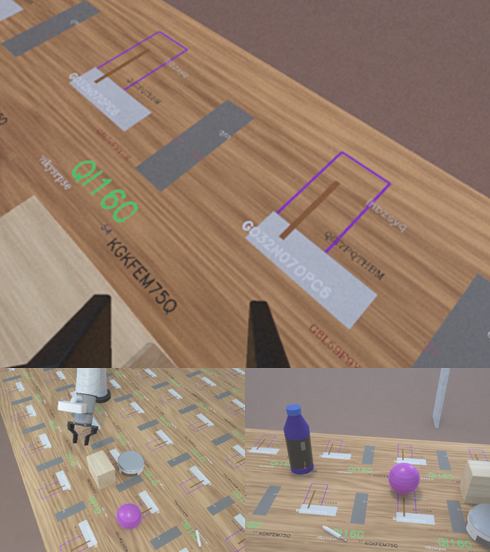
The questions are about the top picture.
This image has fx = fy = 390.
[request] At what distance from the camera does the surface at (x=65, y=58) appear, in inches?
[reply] Depth: 12.6 inches.
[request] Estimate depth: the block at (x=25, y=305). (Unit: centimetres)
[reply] Around 13.4 centimetres.
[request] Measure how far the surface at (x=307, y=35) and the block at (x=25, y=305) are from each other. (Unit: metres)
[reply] 1.877 metres
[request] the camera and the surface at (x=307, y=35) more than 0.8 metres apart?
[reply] Yes.
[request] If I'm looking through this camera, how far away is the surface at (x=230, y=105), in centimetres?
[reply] The camera is 28.9 centimetres from the surface at (x=230, y=105).
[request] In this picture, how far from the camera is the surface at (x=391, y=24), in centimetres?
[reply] Somewhere near 186.0 centimetres.
